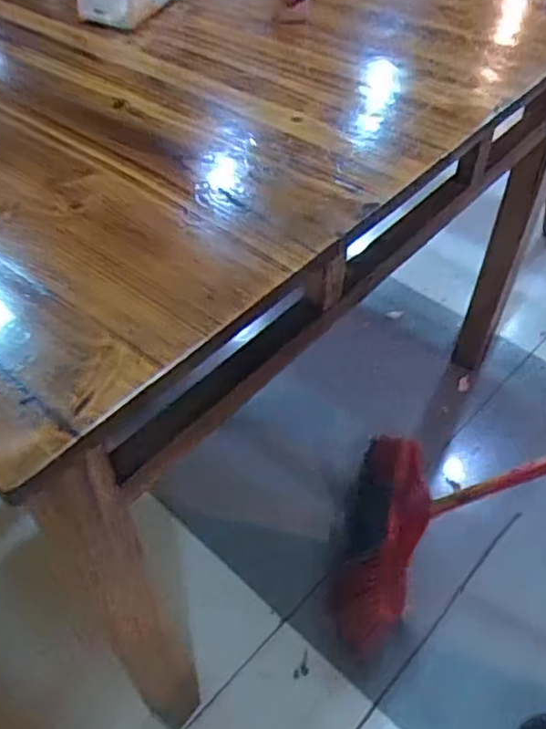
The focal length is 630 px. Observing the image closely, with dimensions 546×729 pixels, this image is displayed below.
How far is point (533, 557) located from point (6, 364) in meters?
0.956

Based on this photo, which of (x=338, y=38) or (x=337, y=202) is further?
(x=338, y=38)

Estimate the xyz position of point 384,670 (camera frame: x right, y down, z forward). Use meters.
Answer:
(0.167, 0.458, 0.942)

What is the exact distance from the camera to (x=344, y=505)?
43.48 inches

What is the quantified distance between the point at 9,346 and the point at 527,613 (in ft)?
3.053

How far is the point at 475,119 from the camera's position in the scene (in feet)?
2.081

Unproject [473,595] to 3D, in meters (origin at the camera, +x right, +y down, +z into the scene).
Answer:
(0.325, 0.374, 1.019)

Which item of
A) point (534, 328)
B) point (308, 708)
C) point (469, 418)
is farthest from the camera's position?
point (534, 328)

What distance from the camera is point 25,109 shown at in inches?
25.51

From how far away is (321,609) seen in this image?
1009mm

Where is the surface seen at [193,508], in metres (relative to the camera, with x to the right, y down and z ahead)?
(-0.141, 0.256, 1.119)

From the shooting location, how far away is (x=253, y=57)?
72.7 centimetres

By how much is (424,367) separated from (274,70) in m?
0.812

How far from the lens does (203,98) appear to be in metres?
0.664

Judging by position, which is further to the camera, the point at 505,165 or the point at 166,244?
the point at 505,165

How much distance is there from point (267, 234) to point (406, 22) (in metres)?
0.474

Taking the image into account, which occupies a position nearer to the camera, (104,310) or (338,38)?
(104,310)

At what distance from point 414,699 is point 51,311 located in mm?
796

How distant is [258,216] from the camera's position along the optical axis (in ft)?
1.687

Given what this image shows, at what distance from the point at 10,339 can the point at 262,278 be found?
0.181 meters

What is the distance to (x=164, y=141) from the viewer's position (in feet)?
1.958

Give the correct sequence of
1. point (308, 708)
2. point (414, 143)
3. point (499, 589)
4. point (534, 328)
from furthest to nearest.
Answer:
point (534, 328)
point (499, 589)
point (308, 708)
point (414, 143)

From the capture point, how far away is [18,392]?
0.397 meters
